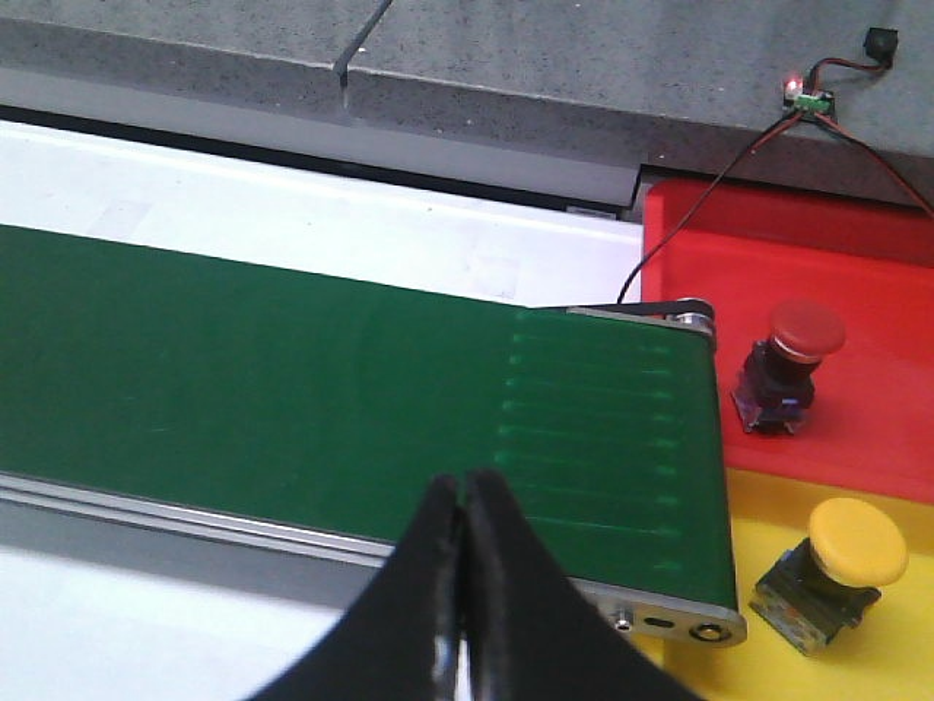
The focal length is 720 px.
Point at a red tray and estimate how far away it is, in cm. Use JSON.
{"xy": [747, 254], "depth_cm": 53.0}
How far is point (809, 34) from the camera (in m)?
0.584
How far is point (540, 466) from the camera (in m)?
0.318
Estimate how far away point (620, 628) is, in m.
0.288
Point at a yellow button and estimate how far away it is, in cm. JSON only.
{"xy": [861, 551], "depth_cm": 29.0}
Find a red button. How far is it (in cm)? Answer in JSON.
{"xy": [809, 332], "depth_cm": 37.1}
